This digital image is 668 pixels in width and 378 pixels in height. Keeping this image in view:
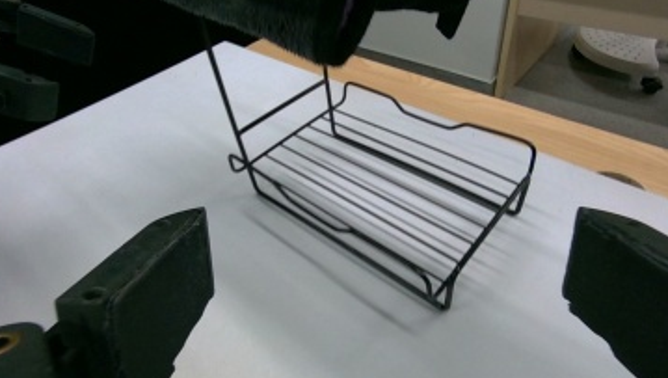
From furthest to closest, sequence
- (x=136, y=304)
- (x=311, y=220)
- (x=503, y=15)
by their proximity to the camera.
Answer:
(x=503, y=15) → (x=311, y=220) → (x=136, y=304)

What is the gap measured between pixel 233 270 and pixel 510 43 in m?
1.381

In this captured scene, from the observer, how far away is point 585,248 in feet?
0.277

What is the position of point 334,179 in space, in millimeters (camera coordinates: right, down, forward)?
(0, -8, 376)

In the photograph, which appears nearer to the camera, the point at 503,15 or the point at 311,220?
the point at 311,220

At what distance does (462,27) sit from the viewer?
1.437 m

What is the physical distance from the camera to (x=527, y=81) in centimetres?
159.7

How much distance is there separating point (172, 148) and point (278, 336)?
10.34 inches

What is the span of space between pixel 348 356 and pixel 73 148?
0.394m

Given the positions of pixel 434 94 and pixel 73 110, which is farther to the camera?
pixel 73 110

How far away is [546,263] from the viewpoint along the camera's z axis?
284 mm

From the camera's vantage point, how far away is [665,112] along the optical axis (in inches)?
52.91

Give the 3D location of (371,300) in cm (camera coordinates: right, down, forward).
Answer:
(2.6, 7.8, 27.9)

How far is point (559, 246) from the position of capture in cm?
29.3

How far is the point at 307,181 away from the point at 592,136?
0.297m

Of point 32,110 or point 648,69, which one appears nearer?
point 32,110

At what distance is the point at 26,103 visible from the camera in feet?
0.732

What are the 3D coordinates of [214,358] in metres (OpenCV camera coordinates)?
(-0.077, 0.110, 0.261)

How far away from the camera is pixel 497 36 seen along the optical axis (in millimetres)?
1369

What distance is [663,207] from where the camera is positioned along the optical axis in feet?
1.017

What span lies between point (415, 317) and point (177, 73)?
0.480m

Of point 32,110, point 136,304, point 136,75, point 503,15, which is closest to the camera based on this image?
point 136,304

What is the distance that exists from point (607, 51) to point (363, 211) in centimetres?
159.7
